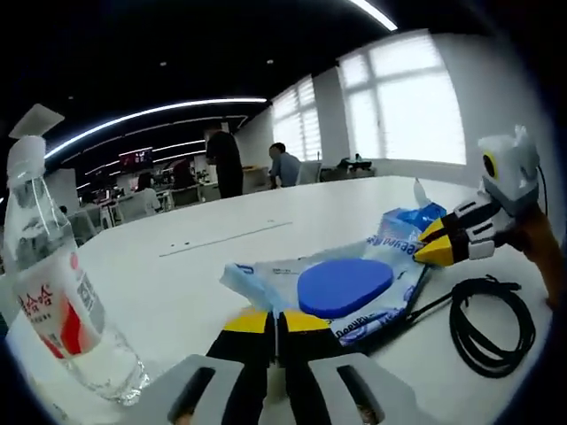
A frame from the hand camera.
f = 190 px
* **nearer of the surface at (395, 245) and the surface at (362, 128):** the surface at (395, 245)
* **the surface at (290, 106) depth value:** 377.1 centimetres
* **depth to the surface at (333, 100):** 268.4 centimetres
